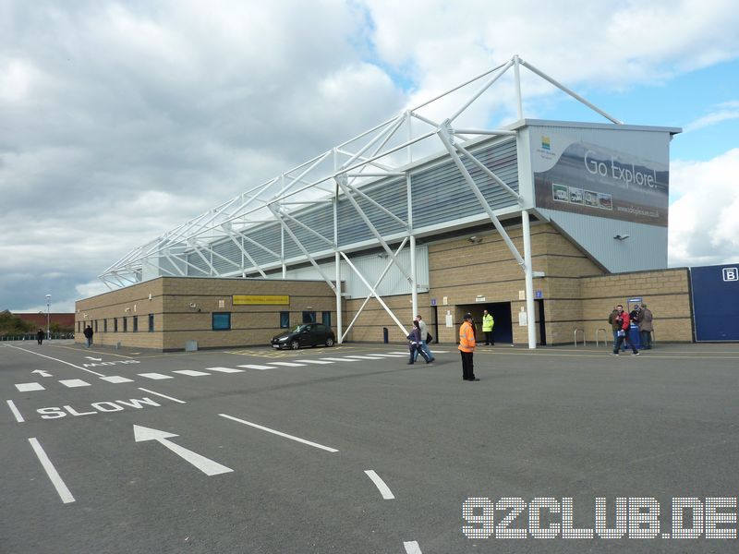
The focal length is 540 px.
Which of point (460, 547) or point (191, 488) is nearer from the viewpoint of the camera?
point (460, 547)

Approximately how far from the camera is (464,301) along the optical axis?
29.7 m

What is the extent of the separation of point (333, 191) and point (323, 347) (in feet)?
37.0

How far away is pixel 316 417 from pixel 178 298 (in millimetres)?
26548

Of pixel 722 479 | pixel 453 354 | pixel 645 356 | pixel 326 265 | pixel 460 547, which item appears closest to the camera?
pixel 460 547

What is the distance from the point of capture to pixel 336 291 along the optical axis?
39219mm

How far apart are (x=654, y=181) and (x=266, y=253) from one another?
3135 centimetres

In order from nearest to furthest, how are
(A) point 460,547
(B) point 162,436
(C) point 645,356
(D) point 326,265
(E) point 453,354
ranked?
(A) point 460,547
(B) point 162,436
(C) point 645,356
(E) point 453,354
(D) point 326,265

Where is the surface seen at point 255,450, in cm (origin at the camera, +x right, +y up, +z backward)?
(-148, -225, -701)

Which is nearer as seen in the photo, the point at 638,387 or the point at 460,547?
the point at 460,547

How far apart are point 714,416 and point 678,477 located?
3.43 m

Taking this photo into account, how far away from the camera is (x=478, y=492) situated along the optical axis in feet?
16.6

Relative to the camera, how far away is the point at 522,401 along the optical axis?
9961 millimetres

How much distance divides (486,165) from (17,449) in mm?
23596

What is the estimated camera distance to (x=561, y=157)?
2589 cm

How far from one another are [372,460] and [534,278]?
21.0m

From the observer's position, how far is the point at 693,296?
23.2 m

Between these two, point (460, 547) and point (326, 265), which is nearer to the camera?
point (460, 547)

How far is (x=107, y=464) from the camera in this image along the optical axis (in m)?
6.57

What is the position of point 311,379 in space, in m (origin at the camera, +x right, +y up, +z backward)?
(-1.61, -2.85, -15.07)

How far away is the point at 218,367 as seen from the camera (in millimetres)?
19922

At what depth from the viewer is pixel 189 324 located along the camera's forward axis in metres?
33.5

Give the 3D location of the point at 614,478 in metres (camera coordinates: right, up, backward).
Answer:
(2.40, -1.98, -5.28)
